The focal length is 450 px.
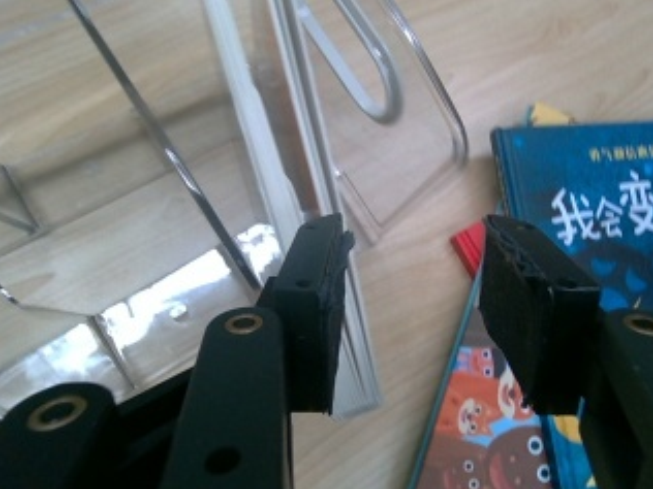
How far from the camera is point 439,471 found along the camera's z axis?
0.236 meters

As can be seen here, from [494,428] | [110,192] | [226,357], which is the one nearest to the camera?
[226,357]

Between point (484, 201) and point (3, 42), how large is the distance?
0.306 metres

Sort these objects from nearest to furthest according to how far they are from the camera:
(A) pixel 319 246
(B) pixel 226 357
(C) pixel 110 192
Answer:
(B) pixel 226 357
(A) pixel 319 246
(C) pixel 110 192

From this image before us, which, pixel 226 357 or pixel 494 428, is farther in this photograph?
pixel 494 428

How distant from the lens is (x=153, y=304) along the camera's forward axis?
0.848ft

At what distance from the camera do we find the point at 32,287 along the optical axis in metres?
0.255

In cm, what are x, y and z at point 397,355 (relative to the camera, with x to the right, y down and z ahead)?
(4.3, 6.7, 26.6)

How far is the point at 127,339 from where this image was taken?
9.99 inches

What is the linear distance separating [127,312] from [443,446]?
0.188 m

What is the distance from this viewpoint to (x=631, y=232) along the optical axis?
266 millimetres

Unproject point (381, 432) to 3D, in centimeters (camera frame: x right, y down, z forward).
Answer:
(3.2, 10.9, 25.7)

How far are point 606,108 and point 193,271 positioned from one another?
311mm

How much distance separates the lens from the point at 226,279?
26.4cm

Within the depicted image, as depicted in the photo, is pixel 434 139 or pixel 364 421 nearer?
pixel 364 421

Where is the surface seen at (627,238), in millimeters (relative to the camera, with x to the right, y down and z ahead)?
(189, -4, 264)

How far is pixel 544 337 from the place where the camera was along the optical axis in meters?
0.075

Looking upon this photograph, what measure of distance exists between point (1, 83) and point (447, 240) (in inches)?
10.93

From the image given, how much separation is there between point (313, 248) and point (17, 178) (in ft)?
0.795

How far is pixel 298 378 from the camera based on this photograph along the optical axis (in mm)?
82

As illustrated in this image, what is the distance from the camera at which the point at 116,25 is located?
288 millimetres

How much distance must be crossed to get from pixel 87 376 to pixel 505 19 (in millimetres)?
357

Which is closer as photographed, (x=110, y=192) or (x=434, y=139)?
(x=110, y=192)
